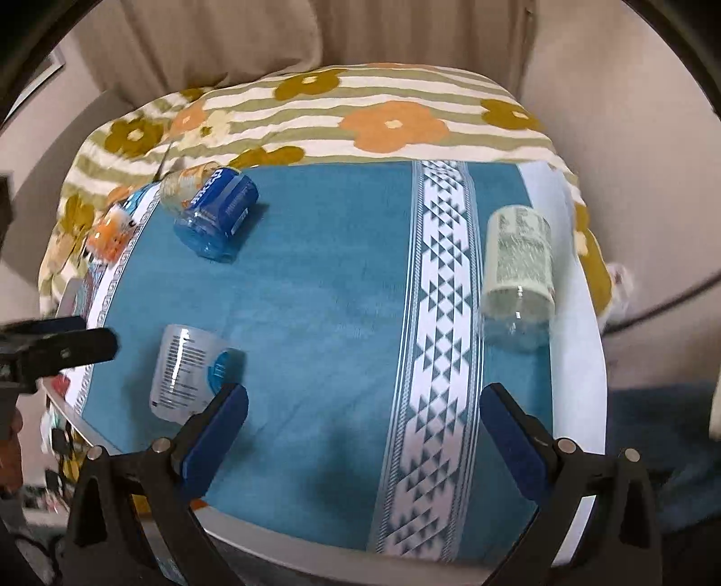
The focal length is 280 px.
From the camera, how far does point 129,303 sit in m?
0.268

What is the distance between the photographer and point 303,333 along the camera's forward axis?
0.769 feet

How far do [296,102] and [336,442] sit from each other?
974mm

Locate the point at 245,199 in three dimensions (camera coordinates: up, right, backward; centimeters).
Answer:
(11.4, -12.4, -26.2)

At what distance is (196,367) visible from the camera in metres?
0.176

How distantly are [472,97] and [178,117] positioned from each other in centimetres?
125.9

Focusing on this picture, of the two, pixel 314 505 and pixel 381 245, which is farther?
pixel 381 245

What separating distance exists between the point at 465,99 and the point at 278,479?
1041mm

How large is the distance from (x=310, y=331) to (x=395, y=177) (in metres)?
0.203

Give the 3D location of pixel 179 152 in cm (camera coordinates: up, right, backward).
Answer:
(54.7, -64.5, -70.8)

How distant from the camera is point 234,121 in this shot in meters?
0.748

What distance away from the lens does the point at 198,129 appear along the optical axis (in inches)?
30.36

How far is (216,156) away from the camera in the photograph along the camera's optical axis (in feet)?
2.221

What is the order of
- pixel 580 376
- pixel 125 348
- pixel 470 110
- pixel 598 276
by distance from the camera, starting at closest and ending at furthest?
pixel 580 376
pixel 125 348
pixel 598 276
pixel 470 110

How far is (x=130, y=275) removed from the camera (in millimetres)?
287

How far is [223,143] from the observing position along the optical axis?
27.84 inches

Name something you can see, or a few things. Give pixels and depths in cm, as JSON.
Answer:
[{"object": "green-labelled cup", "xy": [518, 275], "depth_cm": 17.7}, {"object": "flowered bedspread", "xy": [361, 113], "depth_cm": 66.0}]

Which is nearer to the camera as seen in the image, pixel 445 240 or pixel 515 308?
pixel 515 308
